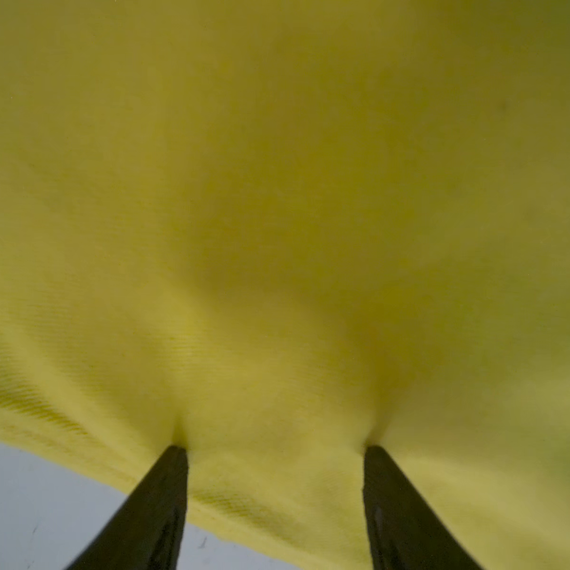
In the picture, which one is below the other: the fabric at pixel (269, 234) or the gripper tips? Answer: the gripper tips
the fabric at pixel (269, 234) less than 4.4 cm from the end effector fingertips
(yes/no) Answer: no
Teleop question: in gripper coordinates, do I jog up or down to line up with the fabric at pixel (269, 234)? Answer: up
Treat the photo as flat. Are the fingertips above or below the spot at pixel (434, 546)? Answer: above
